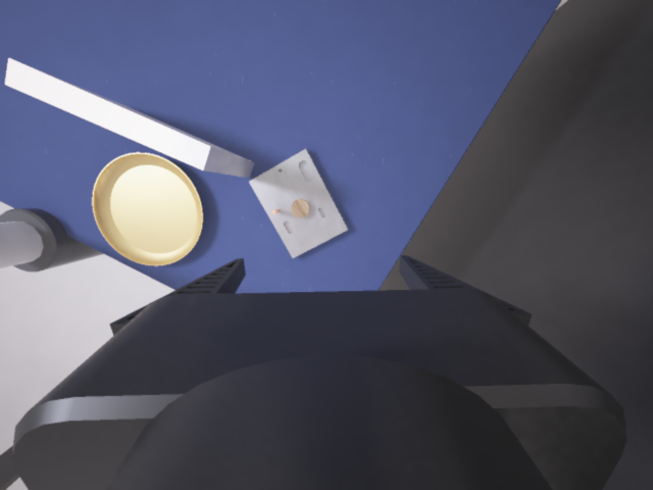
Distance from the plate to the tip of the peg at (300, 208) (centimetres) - 0.8 centimeters
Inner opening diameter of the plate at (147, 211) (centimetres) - 14.8 centimeters
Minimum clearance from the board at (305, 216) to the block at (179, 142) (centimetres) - 0.6 centimeters
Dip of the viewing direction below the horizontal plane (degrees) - 78°
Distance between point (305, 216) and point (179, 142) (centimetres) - 16.2 centimeters
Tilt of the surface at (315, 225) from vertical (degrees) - 90°
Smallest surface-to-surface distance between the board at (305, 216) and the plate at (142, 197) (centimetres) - 6.8 centimeters
